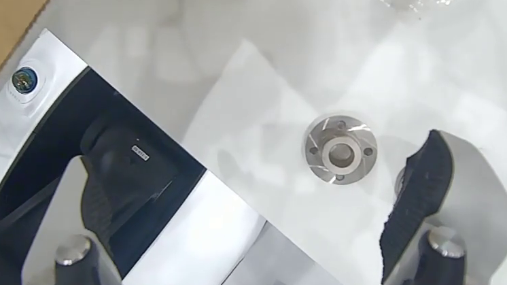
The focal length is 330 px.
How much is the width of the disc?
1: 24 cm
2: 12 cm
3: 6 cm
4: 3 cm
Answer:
3: 6 cm
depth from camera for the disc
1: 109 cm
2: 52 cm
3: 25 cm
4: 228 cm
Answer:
3: 25 cm
